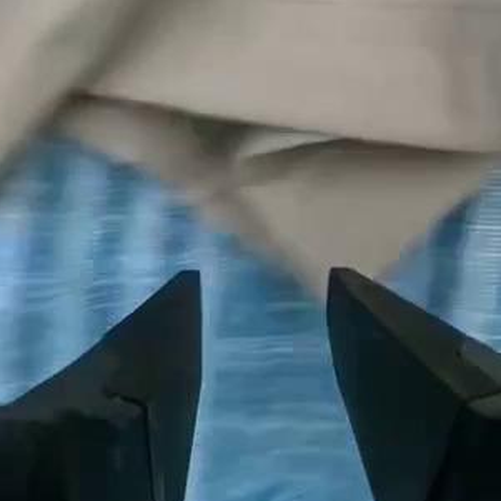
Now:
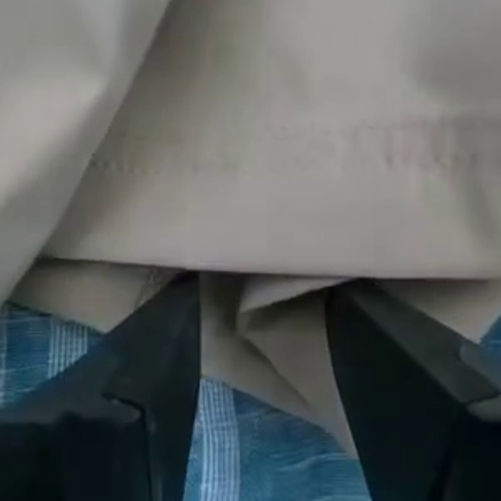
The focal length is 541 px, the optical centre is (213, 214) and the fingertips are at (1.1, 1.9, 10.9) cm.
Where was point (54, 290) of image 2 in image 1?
[83, 121]
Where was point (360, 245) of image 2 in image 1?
[352, 108]
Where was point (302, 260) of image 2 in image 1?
[301, 116]
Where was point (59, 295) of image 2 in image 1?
[87, 126]
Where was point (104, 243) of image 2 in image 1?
[130, 82]
